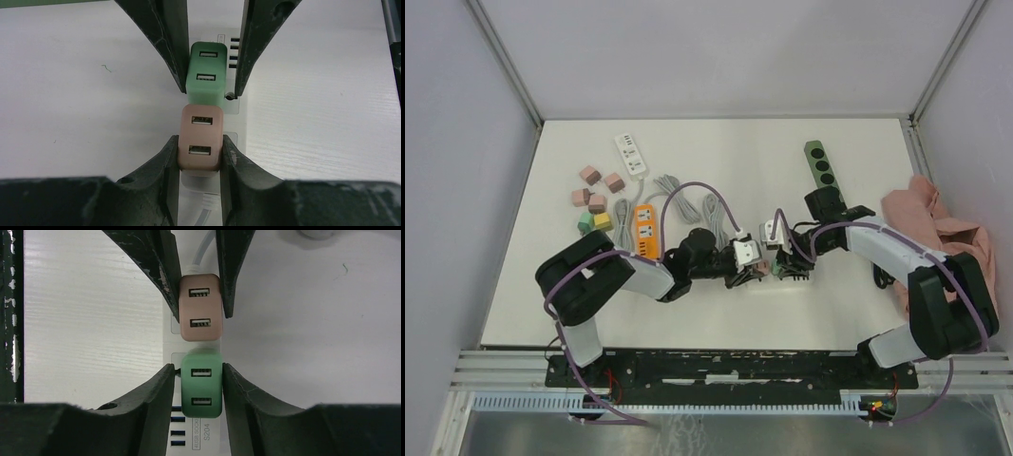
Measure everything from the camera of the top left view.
how far r the fingers from the pink plug at (200, 137)
Report lengths in centimetres.
Answer:
~3.2cm
